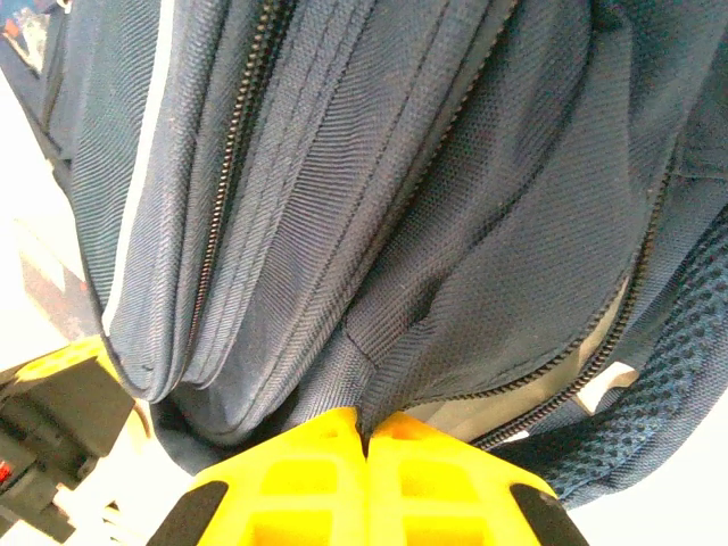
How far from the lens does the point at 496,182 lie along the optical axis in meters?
0.08

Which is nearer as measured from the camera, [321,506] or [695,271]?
[321,506]

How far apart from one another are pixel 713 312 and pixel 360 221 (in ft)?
0.34

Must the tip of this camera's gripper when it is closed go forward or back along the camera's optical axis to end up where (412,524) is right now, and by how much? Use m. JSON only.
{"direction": "back", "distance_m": 0.037}

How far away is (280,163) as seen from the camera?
8.5 cm

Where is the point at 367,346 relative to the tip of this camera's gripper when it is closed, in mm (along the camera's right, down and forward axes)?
(0, -17, 5)

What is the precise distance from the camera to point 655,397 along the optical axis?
4.86 inches

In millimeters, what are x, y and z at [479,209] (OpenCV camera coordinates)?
(21, -11, 78)

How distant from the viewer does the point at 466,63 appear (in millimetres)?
66

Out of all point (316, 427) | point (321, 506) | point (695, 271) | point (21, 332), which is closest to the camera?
point (321, 506)

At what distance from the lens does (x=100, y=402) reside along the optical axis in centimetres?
24.8

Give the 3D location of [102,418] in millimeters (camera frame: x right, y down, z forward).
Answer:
(-145, 81, 248)

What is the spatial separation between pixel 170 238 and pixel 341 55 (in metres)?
0.05

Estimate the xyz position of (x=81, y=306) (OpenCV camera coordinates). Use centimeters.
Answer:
(-29.0, 3.5, 45.8)

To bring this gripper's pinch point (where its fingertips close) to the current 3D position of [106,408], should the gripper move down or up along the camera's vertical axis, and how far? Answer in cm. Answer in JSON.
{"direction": "down", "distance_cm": 4.3}

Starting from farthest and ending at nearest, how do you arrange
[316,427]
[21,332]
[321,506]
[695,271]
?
[21,332] > [695,271] > [316,427] > [321,506]

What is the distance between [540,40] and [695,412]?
0.364 ft

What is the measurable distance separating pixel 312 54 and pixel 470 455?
2.75 inches

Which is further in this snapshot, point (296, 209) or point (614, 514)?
point (614, 514)

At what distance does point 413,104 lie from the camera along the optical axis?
68 millimetres

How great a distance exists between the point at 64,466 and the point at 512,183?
27.2 centimetres

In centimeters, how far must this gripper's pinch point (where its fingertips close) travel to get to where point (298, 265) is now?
3.8

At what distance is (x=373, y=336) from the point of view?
0.10 metres

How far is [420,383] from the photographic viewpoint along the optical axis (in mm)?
86

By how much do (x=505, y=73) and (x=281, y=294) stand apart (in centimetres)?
6.3

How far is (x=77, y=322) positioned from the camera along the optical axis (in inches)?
18.76

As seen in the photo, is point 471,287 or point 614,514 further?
point 614,514
